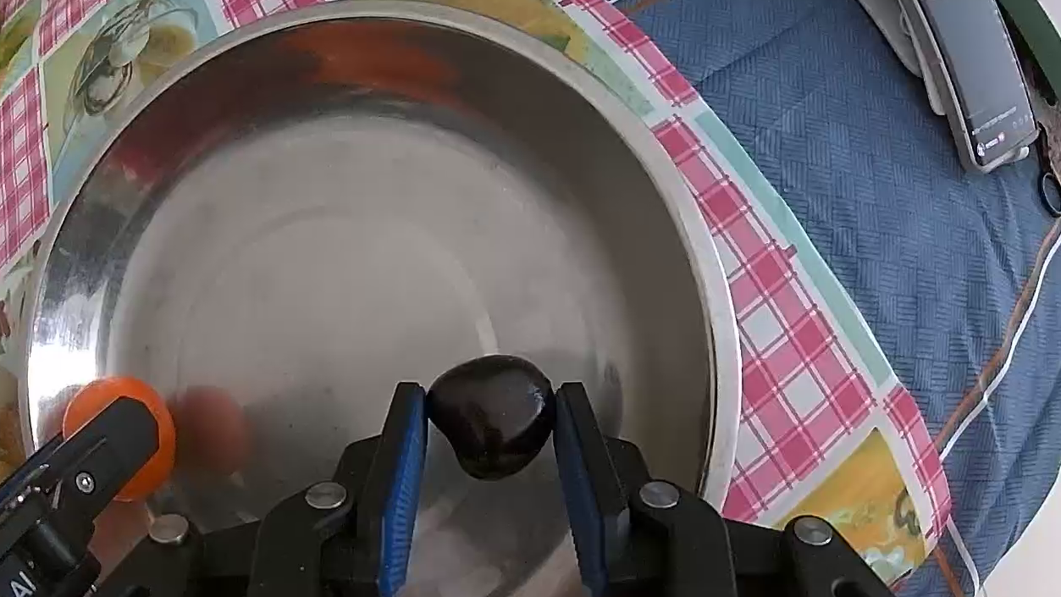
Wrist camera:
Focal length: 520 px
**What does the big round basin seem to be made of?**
It seems to be made of shiny metal, probably stainless steel.

**What depth does the camera see the dark plum located at (x=491, y=413) at? Use centimetres.**
11.2 cm

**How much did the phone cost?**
I can't tell the phone's price from a photo.

**What would you say the width of the dark plum located at (x=491, y=413) is? Use centimetres.**
2.7 cm

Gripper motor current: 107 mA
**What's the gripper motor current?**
The gripper motor current is 107 mA.

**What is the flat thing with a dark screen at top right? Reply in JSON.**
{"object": "smartphone"}

